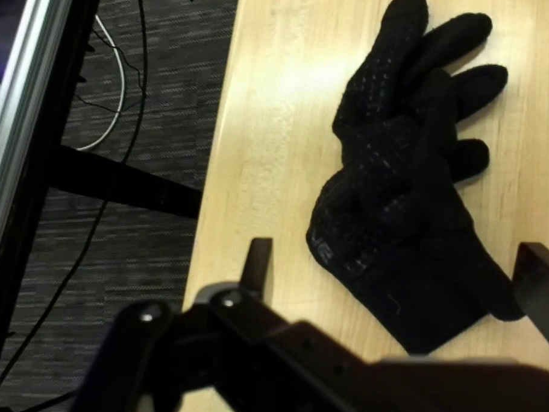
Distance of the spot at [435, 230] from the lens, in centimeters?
The depth is 19.4 centimeters.
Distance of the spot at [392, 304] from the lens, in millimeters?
I'd say 229 millimeters.
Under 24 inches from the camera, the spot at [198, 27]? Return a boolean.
False
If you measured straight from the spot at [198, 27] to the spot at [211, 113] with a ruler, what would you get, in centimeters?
Just about 29.1 centimeters.
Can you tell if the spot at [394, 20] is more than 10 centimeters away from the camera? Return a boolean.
True
